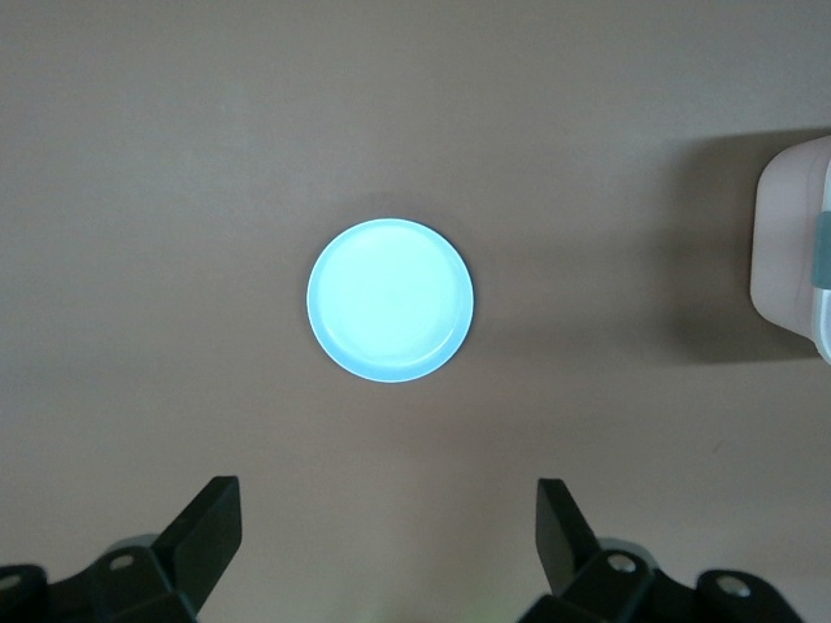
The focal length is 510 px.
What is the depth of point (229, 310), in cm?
58.4
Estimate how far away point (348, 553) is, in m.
0.65
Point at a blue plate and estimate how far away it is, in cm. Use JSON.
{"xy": [388, 300], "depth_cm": 57.8}
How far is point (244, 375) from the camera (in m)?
0.60
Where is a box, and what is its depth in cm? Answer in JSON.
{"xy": [792, 247], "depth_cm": 47.6}
